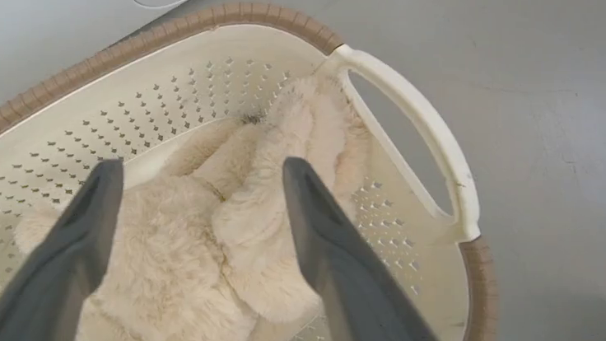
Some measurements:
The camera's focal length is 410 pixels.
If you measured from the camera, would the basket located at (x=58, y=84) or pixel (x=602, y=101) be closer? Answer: basket located at (x=58, y=84)
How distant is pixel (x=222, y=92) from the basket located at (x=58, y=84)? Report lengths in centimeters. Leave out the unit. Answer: 12.3
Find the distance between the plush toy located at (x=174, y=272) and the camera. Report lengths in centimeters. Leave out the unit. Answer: 19.8
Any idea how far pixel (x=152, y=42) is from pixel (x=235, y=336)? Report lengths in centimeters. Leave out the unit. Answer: 16.4
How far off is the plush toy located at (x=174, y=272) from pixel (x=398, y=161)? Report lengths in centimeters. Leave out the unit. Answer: 13.4
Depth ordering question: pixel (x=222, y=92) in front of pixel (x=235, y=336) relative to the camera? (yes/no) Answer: No
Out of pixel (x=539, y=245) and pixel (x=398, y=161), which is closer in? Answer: pixel (x=398, y=161)
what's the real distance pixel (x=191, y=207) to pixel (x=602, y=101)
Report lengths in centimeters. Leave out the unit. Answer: 41.2
